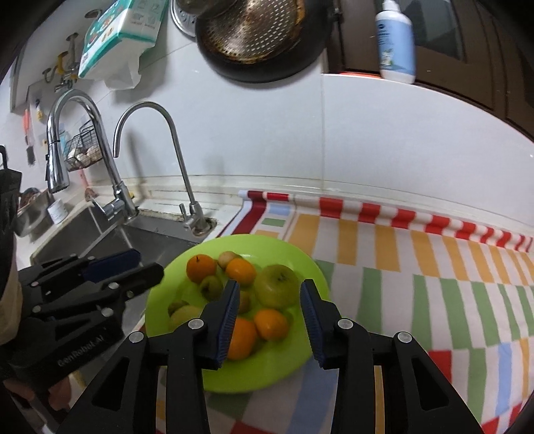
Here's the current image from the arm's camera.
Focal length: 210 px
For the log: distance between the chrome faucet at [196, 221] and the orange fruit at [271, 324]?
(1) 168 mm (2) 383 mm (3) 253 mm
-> (3) 253 mm
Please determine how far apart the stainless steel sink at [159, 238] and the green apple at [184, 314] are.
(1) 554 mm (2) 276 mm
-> (2) 276 mm
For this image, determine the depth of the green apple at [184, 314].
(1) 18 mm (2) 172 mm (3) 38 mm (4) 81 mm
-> (2) 172 mm
